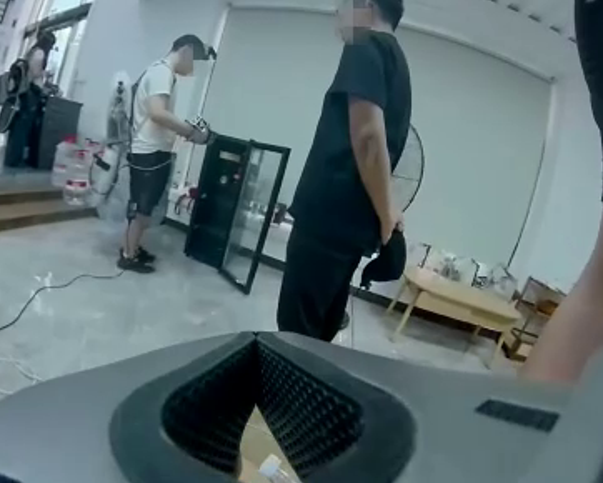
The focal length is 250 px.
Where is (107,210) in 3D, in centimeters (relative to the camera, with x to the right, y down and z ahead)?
(-187.2, -25.5, 195.7)

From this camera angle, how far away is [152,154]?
1.294m

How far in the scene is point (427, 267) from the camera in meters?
2.193

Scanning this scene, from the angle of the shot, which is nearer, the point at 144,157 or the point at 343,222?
the point at 343,222

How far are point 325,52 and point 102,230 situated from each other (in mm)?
2776

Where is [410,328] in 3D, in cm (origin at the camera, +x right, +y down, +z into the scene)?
(87.3, 70.0, 195.5)

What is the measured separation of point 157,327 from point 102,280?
532 mm

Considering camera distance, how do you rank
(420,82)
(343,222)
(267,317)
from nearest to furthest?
1. (343,222)
2. (267,317)
3. (420,82)

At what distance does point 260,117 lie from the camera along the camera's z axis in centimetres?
229.2

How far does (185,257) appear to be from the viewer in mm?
1963

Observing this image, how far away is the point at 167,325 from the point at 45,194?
1.953 meters

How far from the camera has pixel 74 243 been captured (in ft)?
4.701

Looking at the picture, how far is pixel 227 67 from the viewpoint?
221.2 cm

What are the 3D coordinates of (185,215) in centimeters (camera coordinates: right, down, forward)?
(-120.7, -25.4, 241.6)

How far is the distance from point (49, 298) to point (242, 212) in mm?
1351

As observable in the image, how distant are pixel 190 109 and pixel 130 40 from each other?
5.024 feet

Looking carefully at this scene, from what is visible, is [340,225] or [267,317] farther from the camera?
[267,317]

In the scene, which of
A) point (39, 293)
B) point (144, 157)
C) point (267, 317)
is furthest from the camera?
point (267, 317)

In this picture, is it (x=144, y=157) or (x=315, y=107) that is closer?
(x=144, y=157)

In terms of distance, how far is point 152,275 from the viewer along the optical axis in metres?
1.546

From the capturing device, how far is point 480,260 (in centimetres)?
223.5

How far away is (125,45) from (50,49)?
978 mm

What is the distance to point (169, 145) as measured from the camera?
4.442 ft
